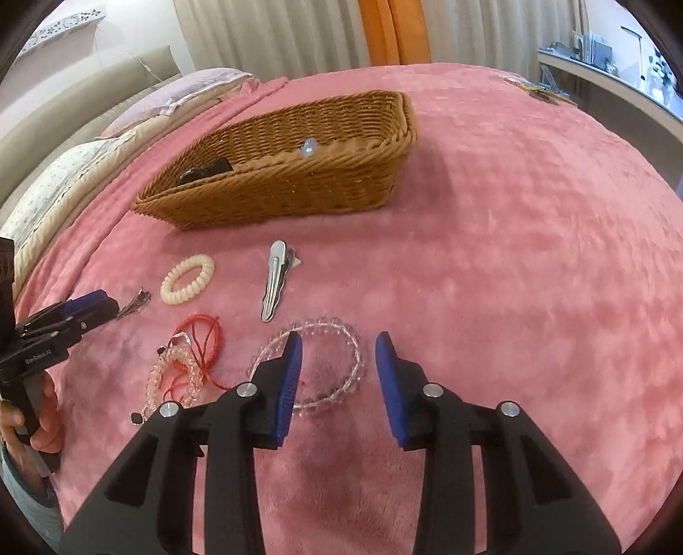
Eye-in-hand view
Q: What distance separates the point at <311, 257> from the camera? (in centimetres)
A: 18.1
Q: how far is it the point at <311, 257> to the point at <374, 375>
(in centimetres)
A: 9.3
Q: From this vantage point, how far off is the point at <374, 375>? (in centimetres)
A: 12.0
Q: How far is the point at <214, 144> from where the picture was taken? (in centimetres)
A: 31.5
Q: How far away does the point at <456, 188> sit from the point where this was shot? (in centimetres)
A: 20.2
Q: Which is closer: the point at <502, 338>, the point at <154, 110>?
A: point at <502, 338>
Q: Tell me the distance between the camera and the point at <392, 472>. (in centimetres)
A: 8.8
